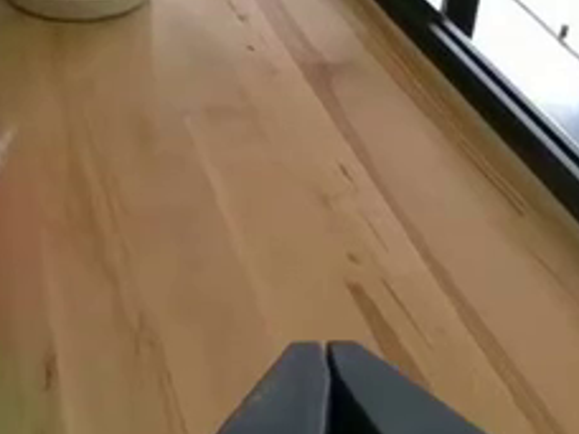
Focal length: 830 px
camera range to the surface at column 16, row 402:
0.309 m
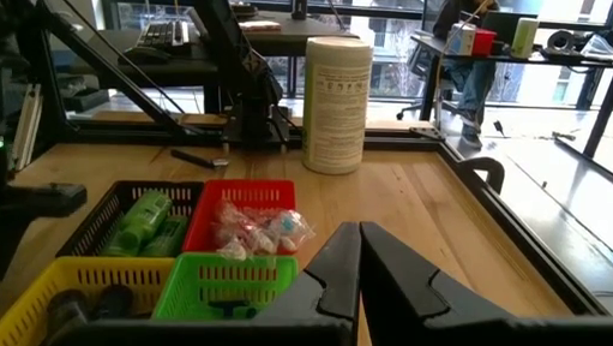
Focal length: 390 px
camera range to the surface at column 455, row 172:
0.688 m
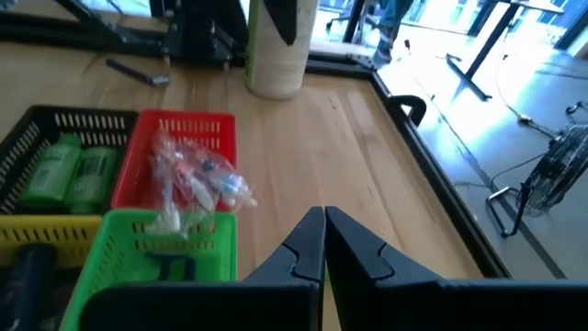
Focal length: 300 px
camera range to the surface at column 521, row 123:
2.580 m
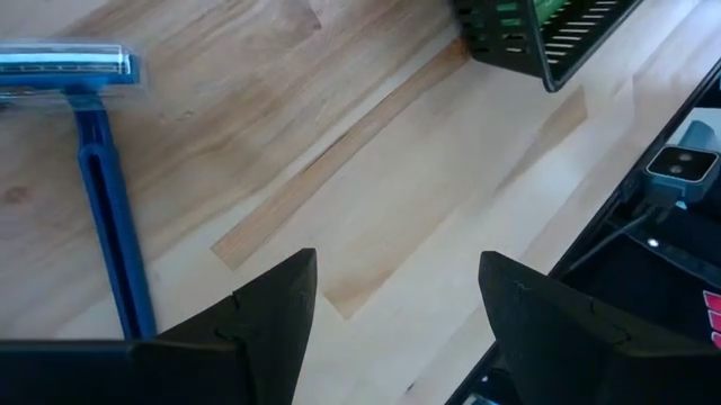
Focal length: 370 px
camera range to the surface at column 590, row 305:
0.069 m
